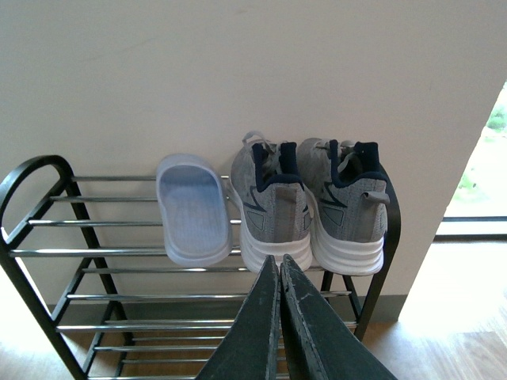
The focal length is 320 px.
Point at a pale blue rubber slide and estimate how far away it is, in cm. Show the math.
Location: (191, 195)
Endpoints: (161, 214), (225, 204)
Span in pixels = sqrt((225 - 161)**2 + (214 - 204)**2) = 65 px
Physical span ~ 8.2 cm
Depth = focal length * physical span / span in pixels = 320 * 8.2 / 65 = 40.4 cm
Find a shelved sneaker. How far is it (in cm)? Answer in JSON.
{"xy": [341, 235], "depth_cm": 31.1}
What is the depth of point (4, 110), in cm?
46.8
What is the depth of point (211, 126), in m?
0.50
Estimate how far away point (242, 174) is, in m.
0.41
